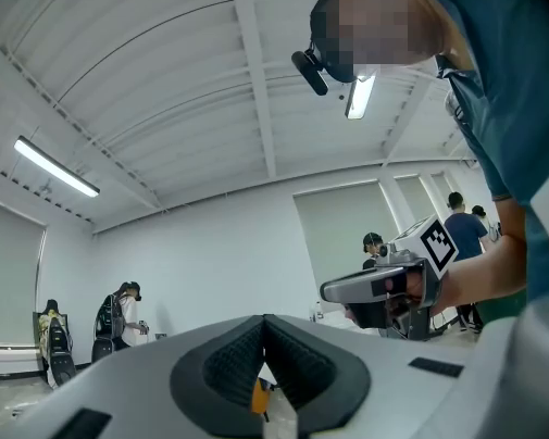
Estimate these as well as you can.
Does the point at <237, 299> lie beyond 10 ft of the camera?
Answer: no
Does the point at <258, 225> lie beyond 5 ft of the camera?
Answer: yes
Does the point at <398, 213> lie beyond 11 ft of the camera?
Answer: no
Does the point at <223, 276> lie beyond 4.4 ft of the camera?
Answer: yes
